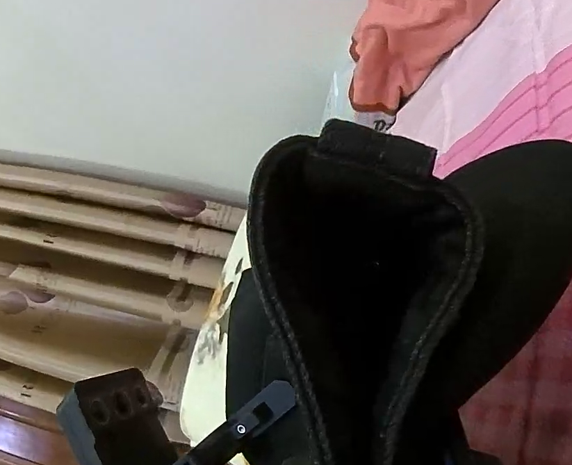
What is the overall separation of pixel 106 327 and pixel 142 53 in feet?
2.583

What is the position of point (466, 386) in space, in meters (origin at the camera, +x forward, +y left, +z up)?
(0.090, -0.042, -0.036)

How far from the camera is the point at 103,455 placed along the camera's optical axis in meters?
0.228

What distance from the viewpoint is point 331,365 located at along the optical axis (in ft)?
0.282

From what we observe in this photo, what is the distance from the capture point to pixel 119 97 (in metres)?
0.940

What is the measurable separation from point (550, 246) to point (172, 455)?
293 mm

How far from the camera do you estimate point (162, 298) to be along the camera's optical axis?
1186 mm

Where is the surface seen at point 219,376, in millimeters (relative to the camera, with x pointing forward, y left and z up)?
(862, 149, -294)

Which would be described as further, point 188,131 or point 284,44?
point 188,131

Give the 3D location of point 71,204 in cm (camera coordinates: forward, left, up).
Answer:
(121.7, 67.4, 11.1)

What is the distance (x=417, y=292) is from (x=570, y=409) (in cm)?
13.3

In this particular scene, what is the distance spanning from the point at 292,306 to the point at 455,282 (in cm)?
3.6

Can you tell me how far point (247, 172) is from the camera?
115.9 cm

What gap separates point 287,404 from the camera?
228 millimetres

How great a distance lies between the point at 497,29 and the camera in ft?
1.110

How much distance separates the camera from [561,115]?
221mm

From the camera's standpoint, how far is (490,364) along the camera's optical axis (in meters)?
0.092

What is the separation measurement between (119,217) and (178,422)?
61.3cm

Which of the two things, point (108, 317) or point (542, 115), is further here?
point (108, 317)

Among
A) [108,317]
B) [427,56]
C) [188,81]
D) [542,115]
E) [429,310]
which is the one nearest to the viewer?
[429,310]

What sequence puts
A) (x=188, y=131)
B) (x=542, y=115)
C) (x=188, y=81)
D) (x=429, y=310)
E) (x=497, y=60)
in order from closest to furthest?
(x=429, y=310) → (x=542, y=115) → (x=497, y=60) → (x=188, y=81) → (x=188, y=131)

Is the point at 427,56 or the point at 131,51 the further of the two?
the point at 131,51

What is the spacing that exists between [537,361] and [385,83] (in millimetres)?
458
